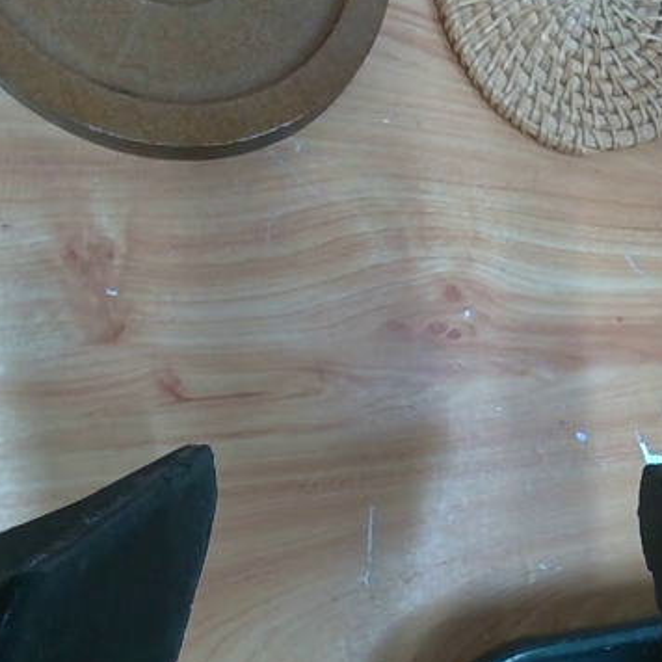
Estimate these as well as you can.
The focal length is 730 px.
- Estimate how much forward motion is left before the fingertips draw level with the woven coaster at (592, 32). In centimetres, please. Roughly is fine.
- I'd say 13 centimetres.
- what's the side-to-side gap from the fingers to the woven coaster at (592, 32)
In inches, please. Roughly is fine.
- 2 inches right to line up with the woven coaster at (592, 32).
